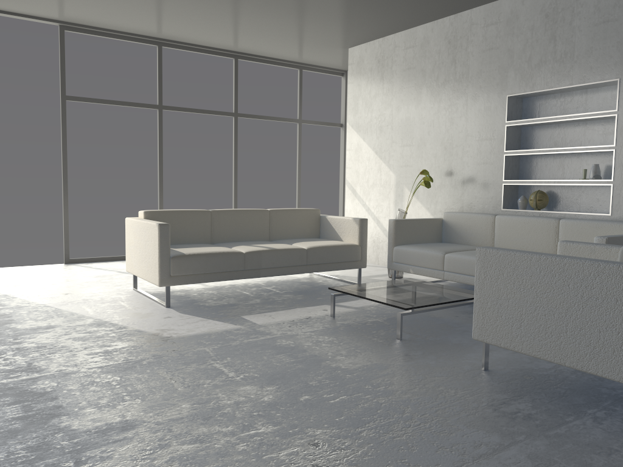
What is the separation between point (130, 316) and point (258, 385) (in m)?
1.52

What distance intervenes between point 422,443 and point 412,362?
0.86 metres

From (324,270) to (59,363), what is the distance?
93.6 inches

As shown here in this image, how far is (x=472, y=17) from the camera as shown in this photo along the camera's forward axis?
4.90 metres

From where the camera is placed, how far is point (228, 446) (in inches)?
70.1

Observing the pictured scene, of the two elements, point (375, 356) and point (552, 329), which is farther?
point (375, 356)

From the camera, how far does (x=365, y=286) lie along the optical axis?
369 centimetres

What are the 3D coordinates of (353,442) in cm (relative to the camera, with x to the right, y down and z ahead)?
(14, 71, 182)

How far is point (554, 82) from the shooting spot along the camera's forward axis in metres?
4.28

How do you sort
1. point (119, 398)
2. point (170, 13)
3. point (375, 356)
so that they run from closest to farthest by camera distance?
point (119, 398), point (375, 356), point (170, 13)

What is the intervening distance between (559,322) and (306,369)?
1.12 metres

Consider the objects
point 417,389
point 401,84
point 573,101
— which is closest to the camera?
point 417,389

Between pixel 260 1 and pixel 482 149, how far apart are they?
7.82 feet

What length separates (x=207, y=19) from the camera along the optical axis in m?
5.34

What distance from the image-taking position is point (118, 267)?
220 inches

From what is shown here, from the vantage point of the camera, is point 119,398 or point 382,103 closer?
point 119,398

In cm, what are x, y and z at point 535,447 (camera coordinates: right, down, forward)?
(75, 72, 180)

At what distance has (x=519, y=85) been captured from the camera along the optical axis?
4.53 metres

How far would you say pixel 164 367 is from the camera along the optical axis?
254 cm

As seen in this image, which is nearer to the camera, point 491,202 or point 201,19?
point 491,202

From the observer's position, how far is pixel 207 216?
178 inches

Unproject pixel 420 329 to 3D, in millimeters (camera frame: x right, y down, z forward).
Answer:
(666, 588, 3292)

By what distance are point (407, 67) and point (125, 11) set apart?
283 cm
